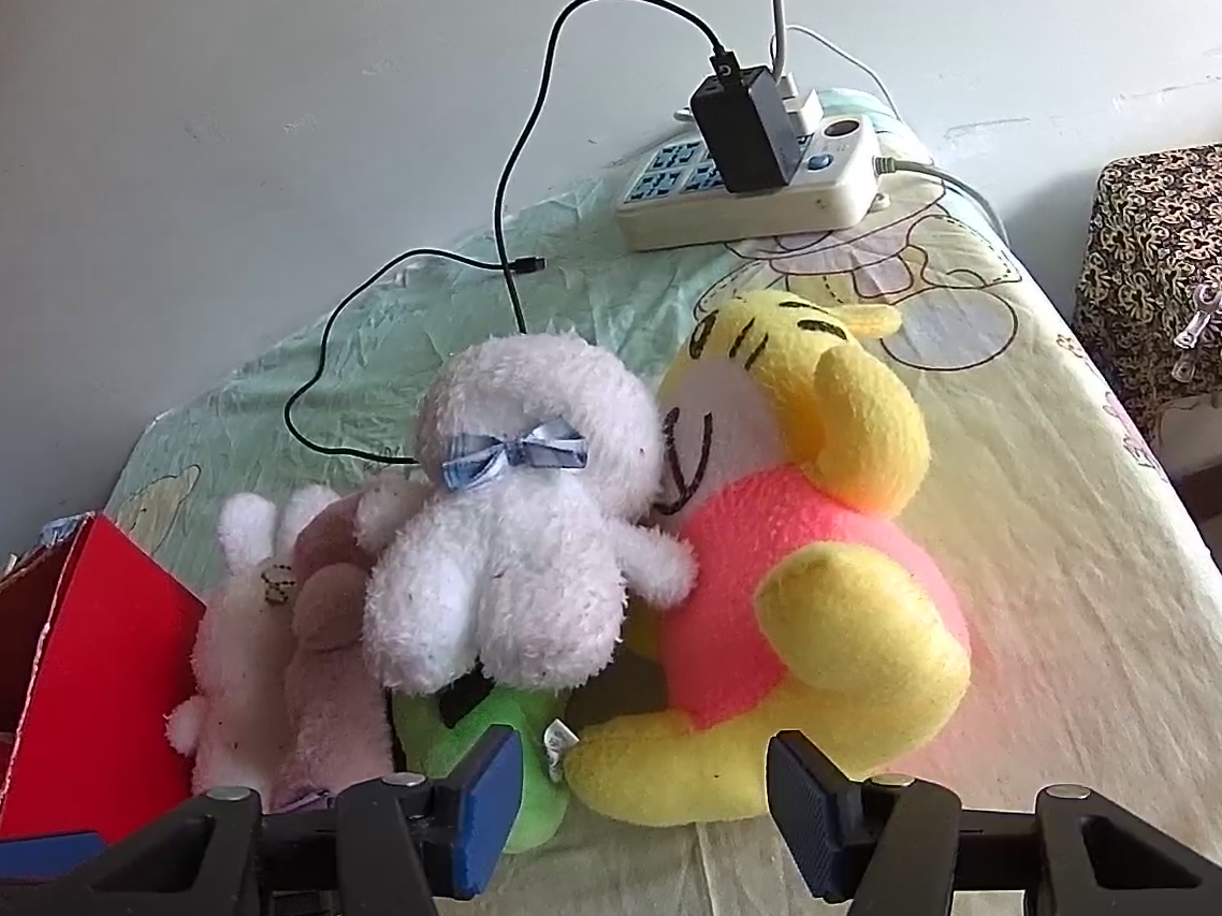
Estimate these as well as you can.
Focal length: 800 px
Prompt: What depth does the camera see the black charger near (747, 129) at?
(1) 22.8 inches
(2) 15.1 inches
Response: 2

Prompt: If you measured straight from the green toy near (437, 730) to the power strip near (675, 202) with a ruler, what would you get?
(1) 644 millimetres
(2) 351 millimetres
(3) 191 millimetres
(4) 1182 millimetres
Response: 2

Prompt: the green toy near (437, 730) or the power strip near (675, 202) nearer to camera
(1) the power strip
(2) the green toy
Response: 2

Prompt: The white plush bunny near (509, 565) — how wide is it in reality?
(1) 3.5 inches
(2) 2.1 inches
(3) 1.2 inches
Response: 1

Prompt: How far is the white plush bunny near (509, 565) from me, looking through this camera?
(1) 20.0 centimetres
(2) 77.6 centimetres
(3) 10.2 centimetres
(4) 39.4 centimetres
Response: 1

